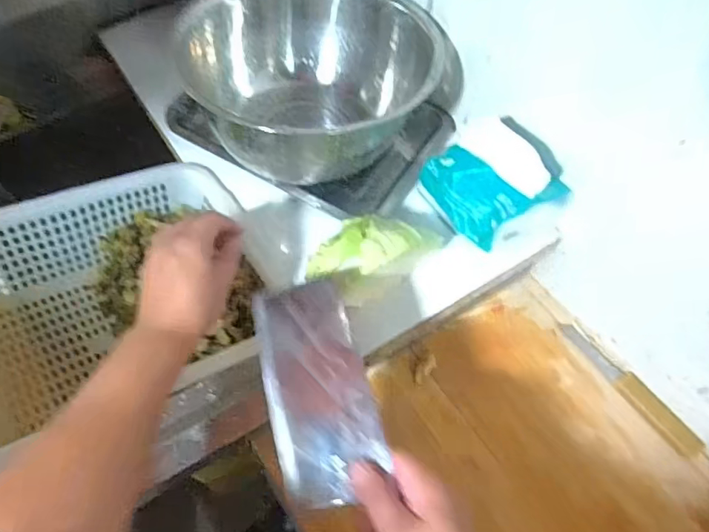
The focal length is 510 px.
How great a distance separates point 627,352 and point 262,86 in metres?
0.496

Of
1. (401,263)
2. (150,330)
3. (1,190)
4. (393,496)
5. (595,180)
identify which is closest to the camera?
(393,496)

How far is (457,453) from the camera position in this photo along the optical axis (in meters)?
0.541

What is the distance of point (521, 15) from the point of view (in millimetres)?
518

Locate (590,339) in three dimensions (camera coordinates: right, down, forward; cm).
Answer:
(26.5, 8.5, 60.9)

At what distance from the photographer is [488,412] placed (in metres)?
0.566

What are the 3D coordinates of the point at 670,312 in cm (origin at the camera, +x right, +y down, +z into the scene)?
(29.6, 4.6, 51.9)

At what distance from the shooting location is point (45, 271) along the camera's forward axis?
21.46 inches

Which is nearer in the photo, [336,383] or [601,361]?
[336,383]

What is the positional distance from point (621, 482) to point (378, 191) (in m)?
0.395

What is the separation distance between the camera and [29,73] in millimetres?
696

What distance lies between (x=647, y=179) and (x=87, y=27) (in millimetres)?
717

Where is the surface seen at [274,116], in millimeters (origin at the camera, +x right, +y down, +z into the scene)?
(-101, -184, 652)

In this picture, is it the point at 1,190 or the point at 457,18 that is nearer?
the point at 457,18

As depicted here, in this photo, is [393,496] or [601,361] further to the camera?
[601,361]

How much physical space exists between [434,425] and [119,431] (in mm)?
347

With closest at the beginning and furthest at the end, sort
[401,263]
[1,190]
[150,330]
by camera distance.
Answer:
[150,330]
[401,263]
[1,190]

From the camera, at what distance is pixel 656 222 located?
0.489 meters

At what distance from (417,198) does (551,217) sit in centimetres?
14.2

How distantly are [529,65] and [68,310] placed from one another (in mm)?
546

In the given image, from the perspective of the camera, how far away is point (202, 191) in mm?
585

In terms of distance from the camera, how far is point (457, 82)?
617 millimetres

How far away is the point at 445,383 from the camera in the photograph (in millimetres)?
574
